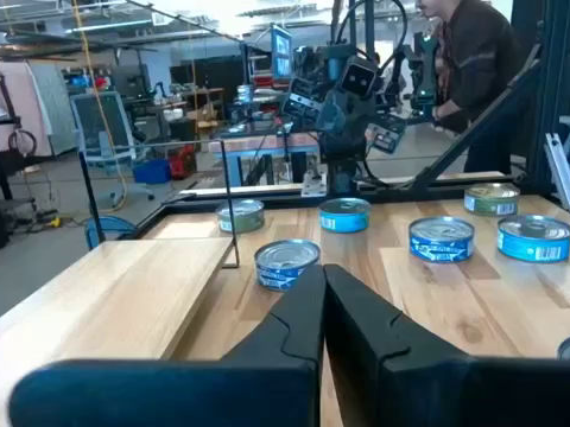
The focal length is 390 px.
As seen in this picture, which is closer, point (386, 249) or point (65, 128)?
point (386, 249)

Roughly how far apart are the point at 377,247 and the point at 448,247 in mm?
106

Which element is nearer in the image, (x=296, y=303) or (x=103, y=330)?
(x=296, y=303)

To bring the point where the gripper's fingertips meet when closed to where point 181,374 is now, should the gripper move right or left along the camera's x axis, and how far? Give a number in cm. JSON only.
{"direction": "left", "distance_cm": 2.1}

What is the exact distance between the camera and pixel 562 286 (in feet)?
1.373

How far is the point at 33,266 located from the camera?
277.5cm

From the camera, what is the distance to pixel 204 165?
4296 mm

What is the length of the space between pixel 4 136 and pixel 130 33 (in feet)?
5.323

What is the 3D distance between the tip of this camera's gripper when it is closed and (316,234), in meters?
0.525

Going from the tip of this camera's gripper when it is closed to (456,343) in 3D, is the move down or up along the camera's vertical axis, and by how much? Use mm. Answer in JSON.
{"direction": "down", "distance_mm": 101}

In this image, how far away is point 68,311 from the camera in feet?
1.279

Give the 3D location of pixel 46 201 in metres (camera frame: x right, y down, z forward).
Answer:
(-2.379, -0.125, 3.862)

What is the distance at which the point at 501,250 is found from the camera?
1.660 ft

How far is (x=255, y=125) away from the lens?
2.160 metres

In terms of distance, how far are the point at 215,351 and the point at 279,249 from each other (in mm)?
175

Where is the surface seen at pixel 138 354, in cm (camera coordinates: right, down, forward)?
(-12.1, 11.6, 31.6)

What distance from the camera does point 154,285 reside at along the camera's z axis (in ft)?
1.398

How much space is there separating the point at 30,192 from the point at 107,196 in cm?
68.9

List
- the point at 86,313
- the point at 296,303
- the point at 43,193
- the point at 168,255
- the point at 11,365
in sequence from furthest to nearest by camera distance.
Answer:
the point at 43,193
the point at 168,255
the point at 86,313
the point at 11,365
the point at 296,303

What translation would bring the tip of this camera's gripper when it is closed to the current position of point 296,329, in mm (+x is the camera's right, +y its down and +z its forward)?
(-10, 0, -42)

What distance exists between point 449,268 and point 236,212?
1.175 feet

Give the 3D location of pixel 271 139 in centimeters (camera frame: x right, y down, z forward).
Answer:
(-6.4, -35.5, 184.9)

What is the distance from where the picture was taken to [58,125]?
13.731 feet

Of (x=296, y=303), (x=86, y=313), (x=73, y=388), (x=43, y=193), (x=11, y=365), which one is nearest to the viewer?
(x=73, y=388)

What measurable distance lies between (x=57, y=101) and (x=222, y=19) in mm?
1996

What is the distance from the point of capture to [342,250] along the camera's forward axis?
56.3cm

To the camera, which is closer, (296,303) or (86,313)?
(296,303)
